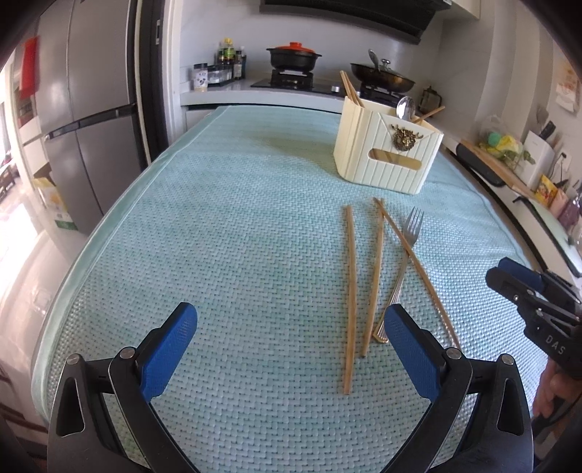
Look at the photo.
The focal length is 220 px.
How far back from the lens is the spot at (319, 377)? Measure in millimeters. Digits only. 143
How far does the camera sit from the silver fork located at (402, 265)? Measure in millimeters. Digits only. 228
200 mm: is the light blue mat located at (236, 236) farther than that from the camera? Yes
How far away from the viewer does the spot at (341, 155) sit? Measure in millimeters. Digits only. 351
What distance is the cream utensil holder located at (387, 152) from the camera at? Measure in millimeters. Digits only. 300
how far away is the cream utensil holder located at (387, 152) from the light blue mat located at (236, 236)
Measure in millimeters. Digits only. 251
What's the distance from my viewpoint to the spot at (365, 165)? Measure in millimeters. Digits only. 320
